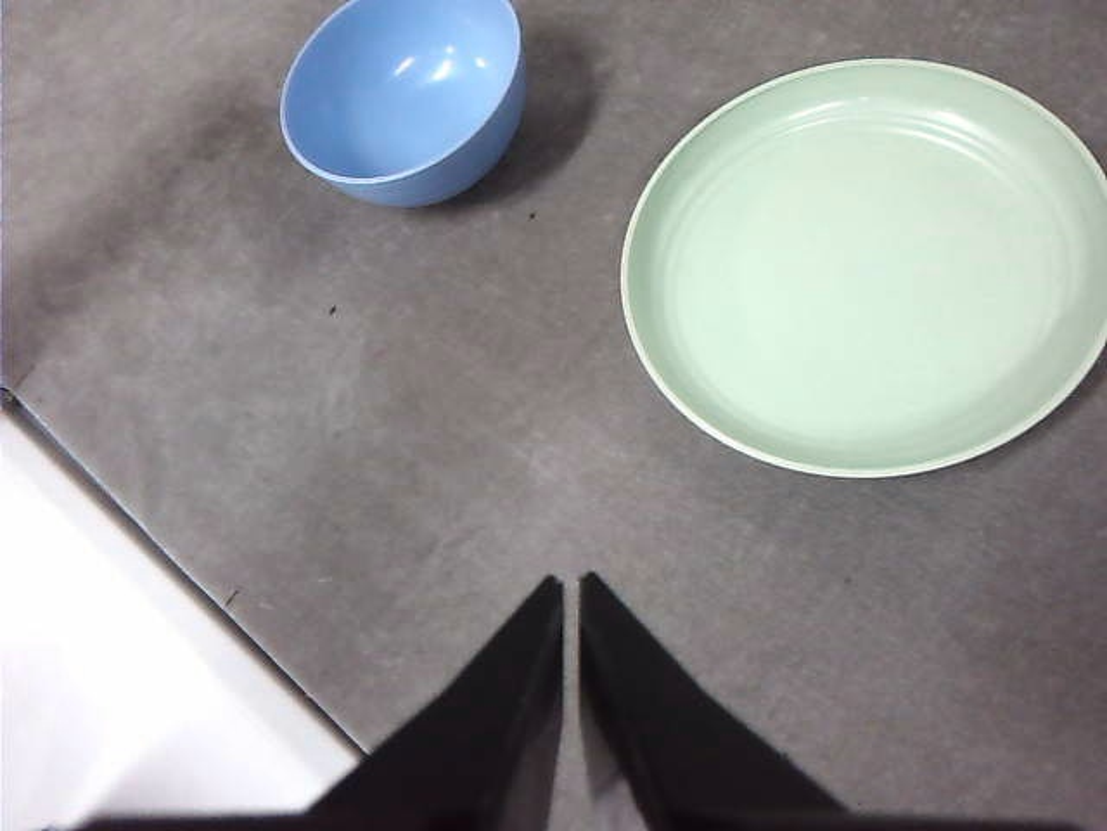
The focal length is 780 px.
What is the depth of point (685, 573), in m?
0.330
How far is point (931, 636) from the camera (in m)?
0.298
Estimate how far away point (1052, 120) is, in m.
0.325
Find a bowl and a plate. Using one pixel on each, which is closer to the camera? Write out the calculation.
Bowl: at (402, 99), depth ≈ 46.0 cm
Plate: at (867, 251), depth ≈ 35.3 cm
Comparison: 35.3 < 46.0
Closer to the camera: plate
